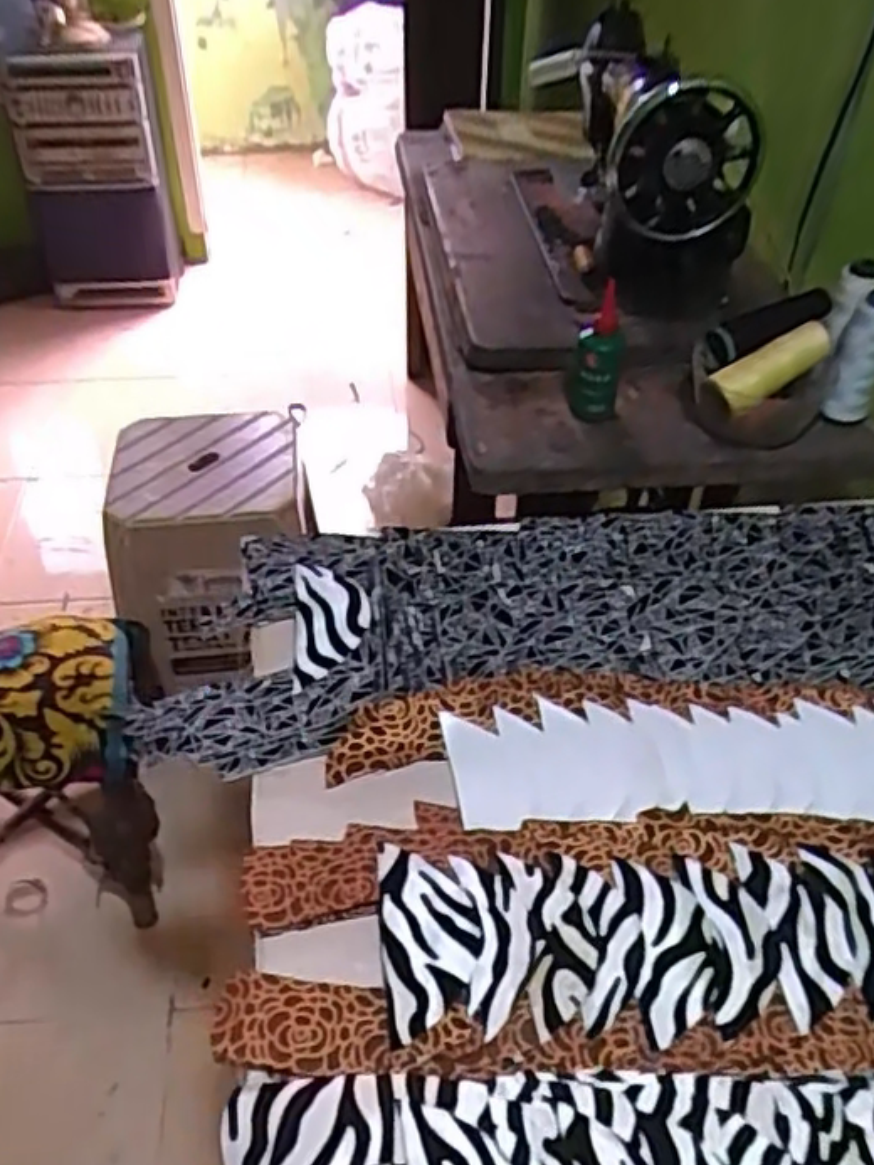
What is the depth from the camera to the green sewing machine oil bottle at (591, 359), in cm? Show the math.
Opposite edges: (610, 278), (588, 423)
Physical size across the line of sight ≈ 13.1 cm
Size in the image = √((610 - 588)² + (423 - 278)²) = 147 px
Focal length ≈ 970 px
Depth = focal length · physical size / size in the image = 970 · 13.1 / 147 = 86.4 cm
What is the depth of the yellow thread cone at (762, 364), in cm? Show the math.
Opposite edges: (719, 399), (830, 339)
Physical size across the line of sight ≈ 11.1 cm
Size in the image = √((830 - 719)² + (399 - 339)²) = 126 px
Depth = focal length · physical size / size in the image = 970 · 11.1 / 126 = 85.5 cm
